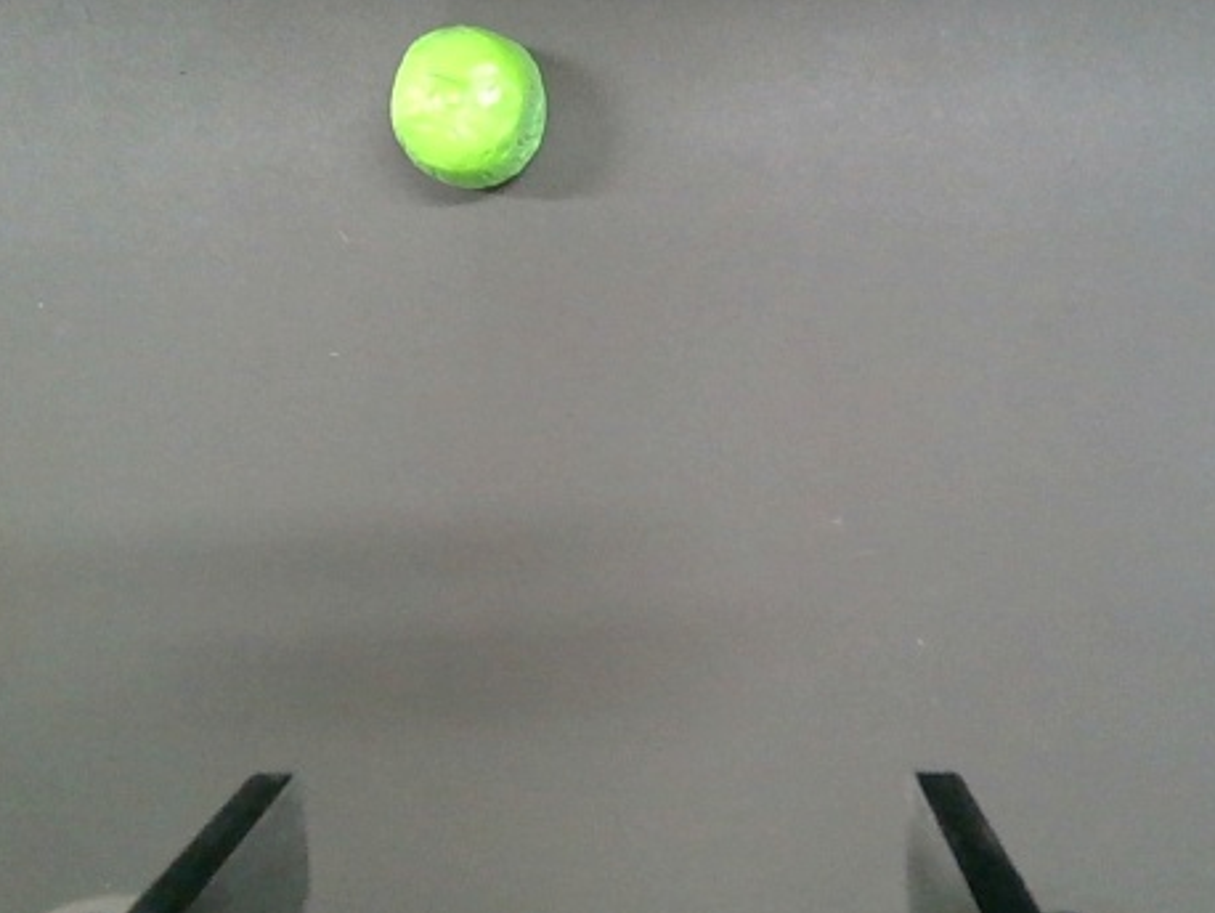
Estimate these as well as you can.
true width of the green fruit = 7.3 centimeters.
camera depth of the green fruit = 46.7 centimeters.
